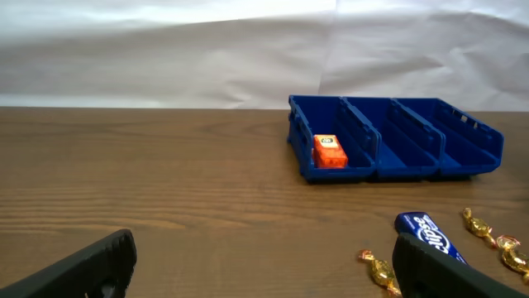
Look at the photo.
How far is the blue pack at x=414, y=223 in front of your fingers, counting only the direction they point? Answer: 0.182 m more.
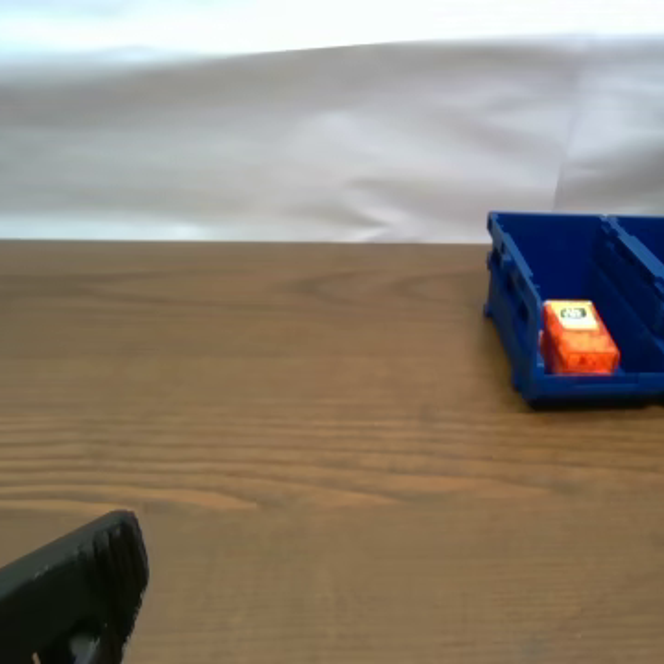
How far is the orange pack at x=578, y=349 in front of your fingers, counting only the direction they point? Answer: 0.279 m more.
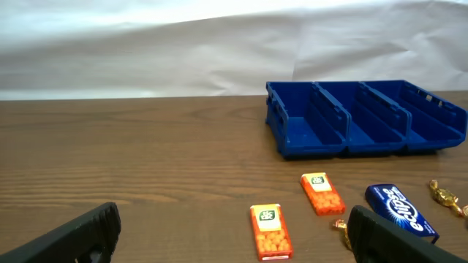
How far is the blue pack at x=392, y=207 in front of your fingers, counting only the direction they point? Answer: 0.156 m more.
